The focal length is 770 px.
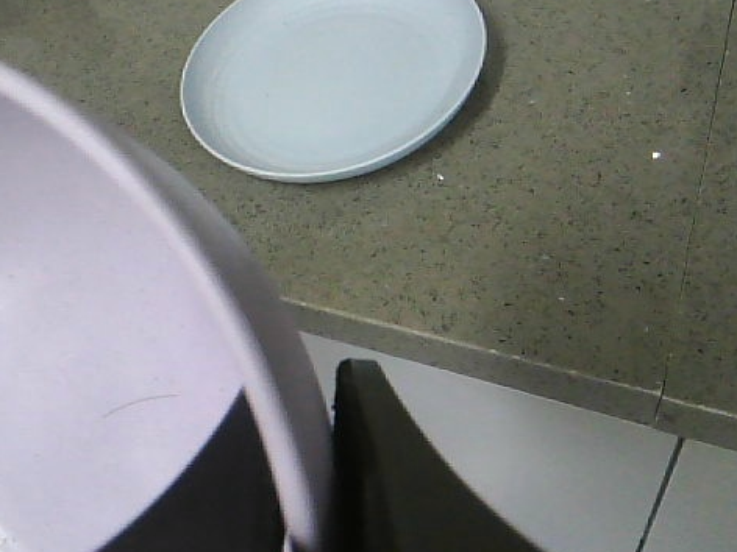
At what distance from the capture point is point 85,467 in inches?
5.81

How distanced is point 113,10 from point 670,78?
477mm

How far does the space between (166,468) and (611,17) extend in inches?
20.29

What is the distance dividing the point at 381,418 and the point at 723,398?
0.348 meters

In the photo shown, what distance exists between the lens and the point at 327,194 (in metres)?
0.517

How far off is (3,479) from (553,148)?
41.7 cm

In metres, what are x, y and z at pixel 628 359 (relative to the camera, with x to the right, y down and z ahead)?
(0.134, 0.043, 0.418)

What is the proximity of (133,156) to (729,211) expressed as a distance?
1.410 feet

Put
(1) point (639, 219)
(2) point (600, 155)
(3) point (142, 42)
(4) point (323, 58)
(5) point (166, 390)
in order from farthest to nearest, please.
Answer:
(3) point (142, 42) > (4) point (323, 58) > (2) point (600, 155) > (1) point (639, 219) > (5) point (166, 390)

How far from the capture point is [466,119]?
0.530 meters

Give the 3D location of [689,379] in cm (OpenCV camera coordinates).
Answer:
(16.0, 5.1, 40.6)

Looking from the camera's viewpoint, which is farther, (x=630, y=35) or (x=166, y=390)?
(x=630, y=35)

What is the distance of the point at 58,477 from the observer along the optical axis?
0.149 meters

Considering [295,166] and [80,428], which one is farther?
[295,166]

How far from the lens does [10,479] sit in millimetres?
150

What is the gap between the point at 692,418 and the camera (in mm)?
410

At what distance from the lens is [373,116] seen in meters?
0.540

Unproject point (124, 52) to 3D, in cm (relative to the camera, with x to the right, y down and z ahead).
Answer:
(-21.1, -19.4, 64.7)

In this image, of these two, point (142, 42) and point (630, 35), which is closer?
point (630, 35)

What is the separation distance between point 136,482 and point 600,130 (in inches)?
16.81

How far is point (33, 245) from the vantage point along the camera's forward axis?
140 mm

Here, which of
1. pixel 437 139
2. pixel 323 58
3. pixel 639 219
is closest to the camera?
pixel 639 219

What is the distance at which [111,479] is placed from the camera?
0.481 ft
